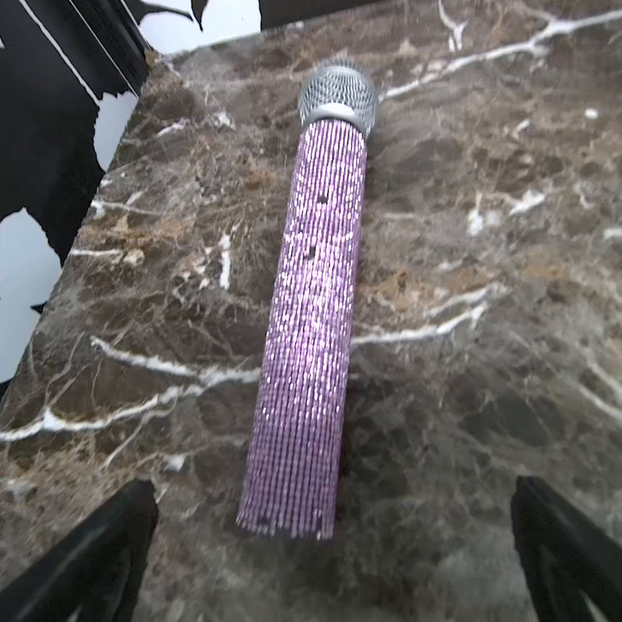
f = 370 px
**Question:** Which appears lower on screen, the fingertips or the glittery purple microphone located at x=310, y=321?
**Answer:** the fingertips

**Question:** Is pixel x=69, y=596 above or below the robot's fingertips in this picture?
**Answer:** below

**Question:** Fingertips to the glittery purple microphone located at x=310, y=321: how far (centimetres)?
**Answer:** 6.7 centimetres

